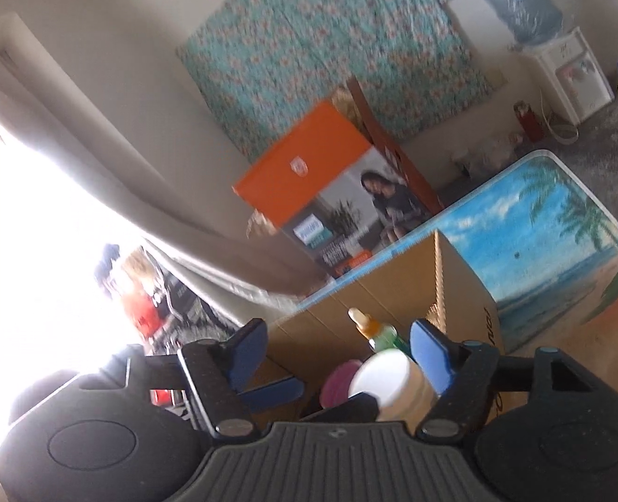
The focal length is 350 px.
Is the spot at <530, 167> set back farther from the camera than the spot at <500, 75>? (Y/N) N
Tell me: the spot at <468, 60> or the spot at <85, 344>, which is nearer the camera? Pretty sure it's the spot at <468, 60>.
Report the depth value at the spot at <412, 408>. Roughly 0.20 meters from the viewpoint.
